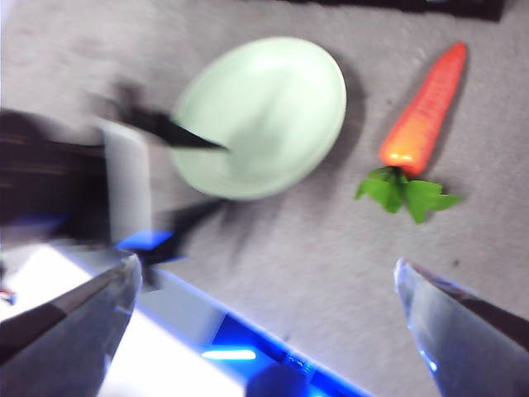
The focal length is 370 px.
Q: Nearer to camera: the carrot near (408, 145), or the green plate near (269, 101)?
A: carrot
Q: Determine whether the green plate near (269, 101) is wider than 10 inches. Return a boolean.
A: false
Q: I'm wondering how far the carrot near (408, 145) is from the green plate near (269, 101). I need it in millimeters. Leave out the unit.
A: 174
